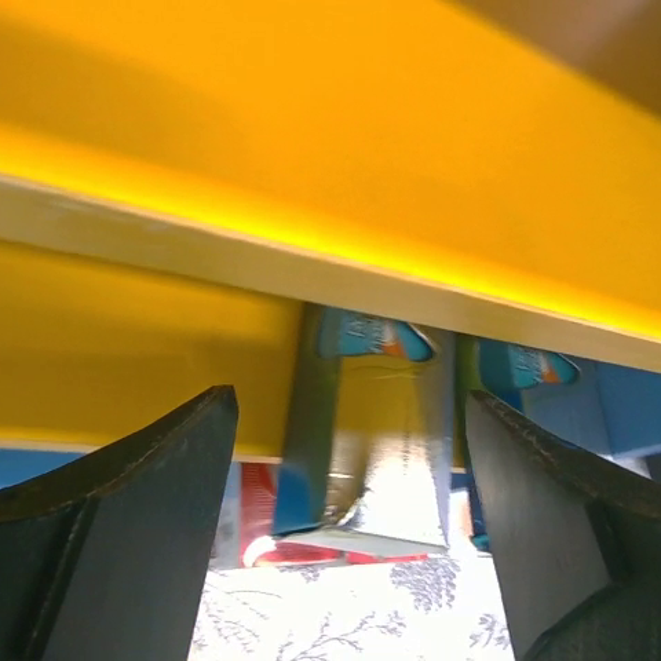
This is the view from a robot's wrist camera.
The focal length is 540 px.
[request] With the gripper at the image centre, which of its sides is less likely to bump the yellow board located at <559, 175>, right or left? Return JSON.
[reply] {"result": "left"}
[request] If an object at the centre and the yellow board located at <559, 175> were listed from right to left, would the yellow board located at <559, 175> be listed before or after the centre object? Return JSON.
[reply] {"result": "before"}
